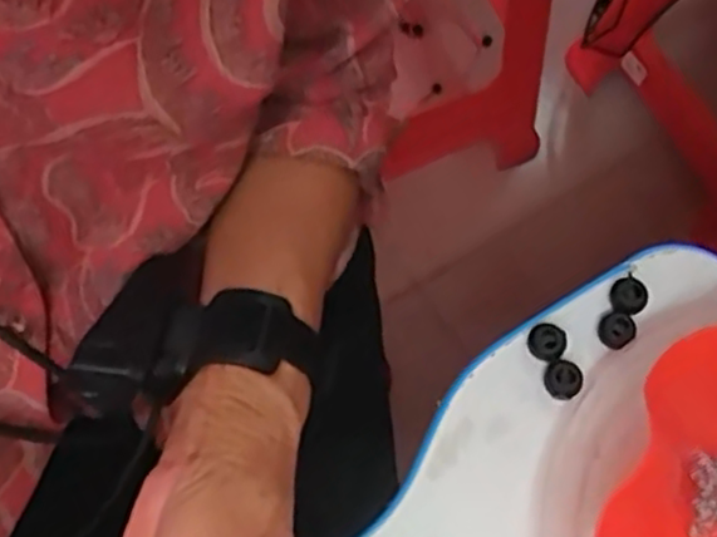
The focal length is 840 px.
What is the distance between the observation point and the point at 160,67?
28.0 cm

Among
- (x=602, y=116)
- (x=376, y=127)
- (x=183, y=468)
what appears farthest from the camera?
(x=602, y=116)

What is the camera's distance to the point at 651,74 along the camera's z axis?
1.052m

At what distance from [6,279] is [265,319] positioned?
0.109 m

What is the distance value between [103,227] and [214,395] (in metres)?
0.095

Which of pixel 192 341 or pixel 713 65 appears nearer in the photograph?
pixel 192 341

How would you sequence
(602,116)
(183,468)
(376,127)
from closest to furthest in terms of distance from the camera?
(183,468)
(376,127)
(602,116)

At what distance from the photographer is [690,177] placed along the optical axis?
1078 millimetres

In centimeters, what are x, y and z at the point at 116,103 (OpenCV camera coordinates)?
(-8.2, -5.6, 28.7)

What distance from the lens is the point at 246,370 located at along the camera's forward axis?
0.337 metres

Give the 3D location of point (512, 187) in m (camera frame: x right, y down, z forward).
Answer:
(0.239, -0.125, 1.294)

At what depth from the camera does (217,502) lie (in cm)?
29.9

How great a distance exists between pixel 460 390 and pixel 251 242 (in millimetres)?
119

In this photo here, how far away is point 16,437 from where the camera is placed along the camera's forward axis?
1.548 feet

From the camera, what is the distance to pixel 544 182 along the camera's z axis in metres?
1.261

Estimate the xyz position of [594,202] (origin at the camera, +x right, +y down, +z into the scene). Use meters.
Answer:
(0.342, -0.095, 1.207)

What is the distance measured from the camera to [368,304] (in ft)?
1.844

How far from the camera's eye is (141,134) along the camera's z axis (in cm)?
30.7

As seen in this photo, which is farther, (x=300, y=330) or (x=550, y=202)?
(x=550, y=202)

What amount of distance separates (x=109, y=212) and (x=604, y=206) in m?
0.946

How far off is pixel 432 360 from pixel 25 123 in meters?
0.843

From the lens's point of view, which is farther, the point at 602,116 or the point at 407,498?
the point at 602,116

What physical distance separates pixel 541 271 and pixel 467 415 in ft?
2.943
